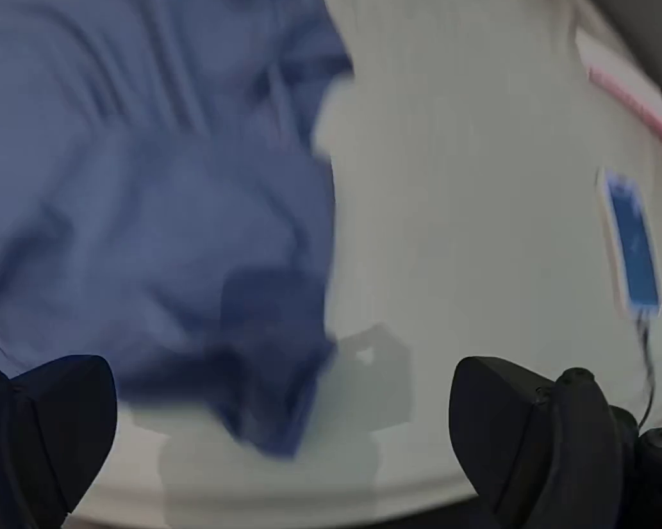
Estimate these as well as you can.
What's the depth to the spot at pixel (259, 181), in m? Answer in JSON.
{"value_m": 0.234}

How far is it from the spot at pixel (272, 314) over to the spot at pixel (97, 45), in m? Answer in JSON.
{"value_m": 0.285}

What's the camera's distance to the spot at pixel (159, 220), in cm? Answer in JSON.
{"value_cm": 21.2}

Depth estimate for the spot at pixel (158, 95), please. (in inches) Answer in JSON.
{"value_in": 9.3}

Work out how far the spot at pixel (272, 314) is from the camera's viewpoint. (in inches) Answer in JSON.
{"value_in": 8.4}

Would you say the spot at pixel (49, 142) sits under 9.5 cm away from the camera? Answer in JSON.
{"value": false}

